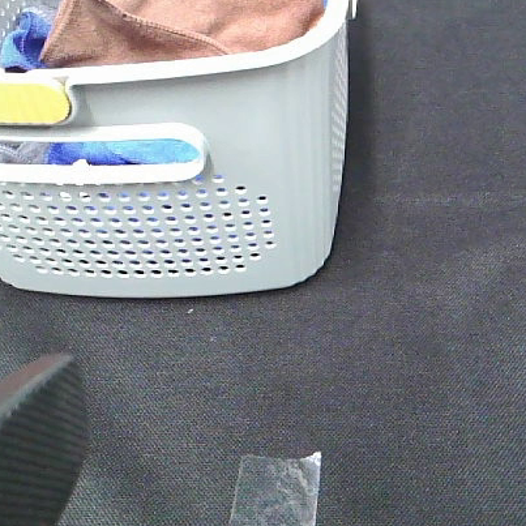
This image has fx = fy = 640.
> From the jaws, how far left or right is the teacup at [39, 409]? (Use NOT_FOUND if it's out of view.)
NOT_FOUND
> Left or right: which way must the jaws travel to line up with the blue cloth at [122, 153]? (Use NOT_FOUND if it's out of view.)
Left
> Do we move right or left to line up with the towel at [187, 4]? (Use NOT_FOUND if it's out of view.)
Left
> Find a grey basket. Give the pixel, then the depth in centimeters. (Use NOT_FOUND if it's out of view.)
[187, 219], 35.6 centimeters
